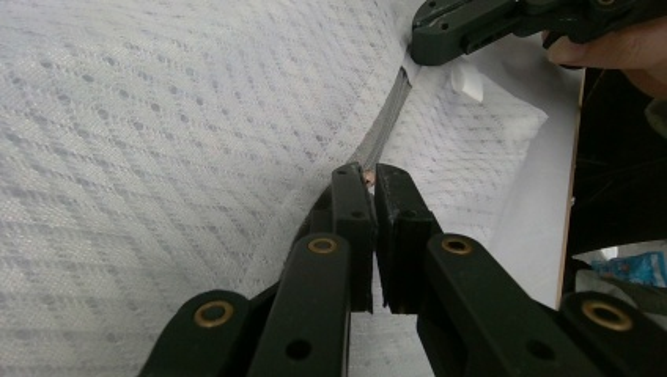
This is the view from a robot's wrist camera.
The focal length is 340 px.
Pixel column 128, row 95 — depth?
Approximately 3.8in.
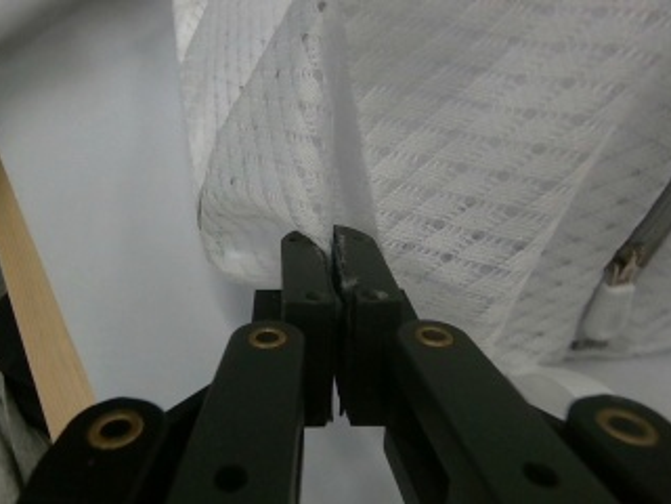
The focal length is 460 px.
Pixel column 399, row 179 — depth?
Approximately 4.4in.
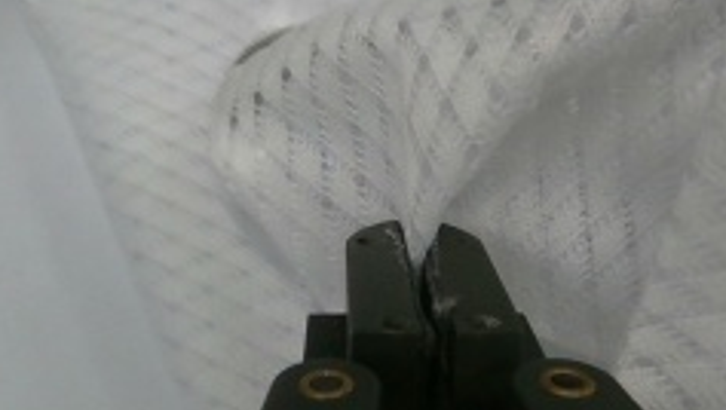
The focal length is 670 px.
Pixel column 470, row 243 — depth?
Approximately 3.8in.
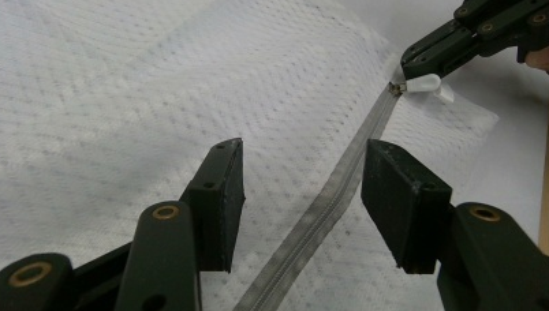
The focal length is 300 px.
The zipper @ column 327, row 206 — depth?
Approximately 5.8in.
